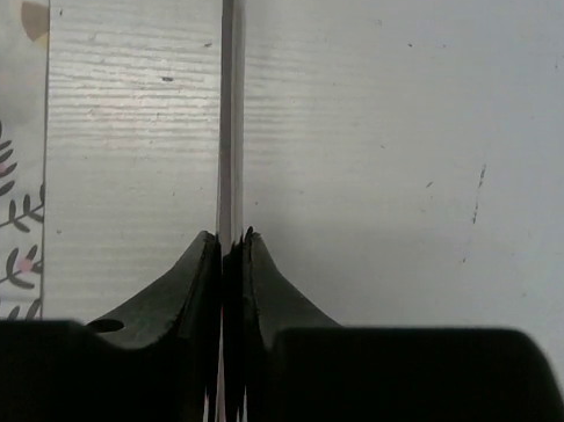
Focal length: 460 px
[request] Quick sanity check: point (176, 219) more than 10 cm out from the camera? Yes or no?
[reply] yes
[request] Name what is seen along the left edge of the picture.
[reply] Something white with a leafy pattern
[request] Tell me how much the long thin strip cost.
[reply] The photo doesn't show what the strip cost, so I can't tell.
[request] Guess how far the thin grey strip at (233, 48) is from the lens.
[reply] about 18.7 cm
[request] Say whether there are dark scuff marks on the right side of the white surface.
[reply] Yes, there are.
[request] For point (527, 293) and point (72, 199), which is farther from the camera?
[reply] point (527, 293)
